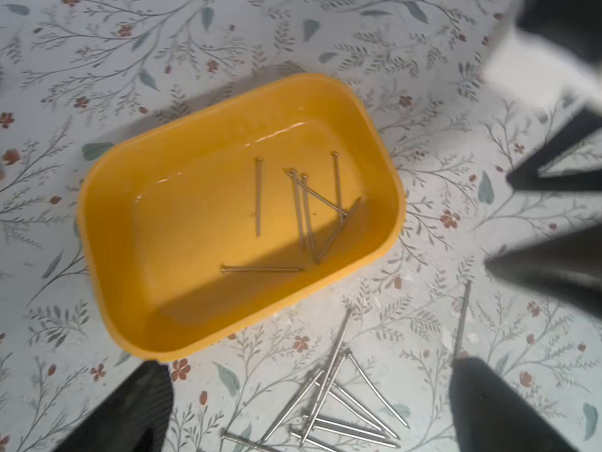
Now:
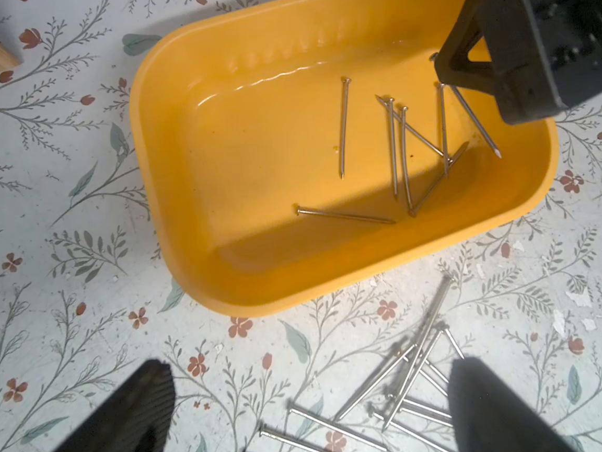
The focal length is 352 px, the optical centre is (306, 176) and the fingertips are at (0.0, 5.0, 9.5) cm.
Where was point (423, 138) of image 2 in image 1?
[323, 198]
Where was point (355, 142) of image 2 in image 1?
[268, 208]
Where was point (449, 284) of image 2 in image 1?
[351, 316]
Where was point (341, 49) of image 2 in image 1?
[254, 137]
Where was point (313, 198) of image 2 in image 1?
[236, 258]
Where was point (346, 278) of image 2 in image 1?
[256, 315]
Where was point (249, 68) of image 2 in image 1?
[179, 162]
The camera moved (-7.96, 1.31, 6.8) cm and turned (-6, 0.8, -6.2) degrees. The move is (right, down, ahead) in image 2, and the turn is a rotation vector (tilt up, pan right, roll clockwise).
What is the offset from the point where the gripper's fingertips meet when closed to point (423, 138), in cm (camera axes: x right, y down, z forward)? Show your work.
In image 1: (323, 198)
Lens distortion: small
With the camera's turn undone = (323, 198) rotated by (6, -0.8, 6.2) degrees = (318, 163)
Shift in x = 318 − 423 = -105 px
Pixels from centre = 318 − 306 = 12 px
Depth = (focal length × move right − pixels from centre × move ahead) / shift = (352 × (-7.96) − 12 × 6.8) / (-105) = (-2801.92 − 81.6) / (-105) = -2883.52 / (-105) = 27.5 cm
Right of the camera ≈ 9.1 cm
Down from the camera ≈ -2.8 cm
From the fingertips = (right, down, depth) − fingertips = (9.1, -2.8, 27.5) − (0.0, 5.0, 9.5) = (9.1, -7.8, 18.0) cm
Would closing now pinch that exact spot? no
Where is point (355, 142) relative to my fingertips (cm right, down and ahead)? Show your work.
In image 1: (268, 208)
Lens distortion: small
With the camera's turn undone = (268, 208) rotated by (6, -0.8, 6.2) degrees = (262, 167)
Shift in x = 262 − 355 = -93 px
Pixels from centre = 262 − 306 = -44 px
Depth = (focal length × move right − pixels from centre × move ahead) / shift = (352 × (-7.96) − (-44) × 6.8) / (-93) = (-2801.92 − (-299.2)) / (-93) = -2502.72 / (-93) = 26.9 cm
Right of the camera = (x − centre x) × depth / focal length = (355 − 306) × 26.9 / 352 = 3.7 cm
Down from the camera = (y − centre y) × depth / focal length = (142 − 176) × 26.9 / 352 = -2.6 cm
From the fingertips = (right, down, depth) − fingertips = (3.7, -2.6, 26.9) − (0.0, 5.0, 9.5) = (3.7, -7.6, 17.4) cm
Would closing now pinch that exact spot? no
